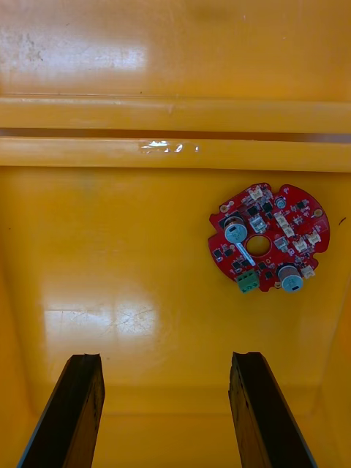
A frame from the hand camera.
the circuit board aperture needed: 9 cm
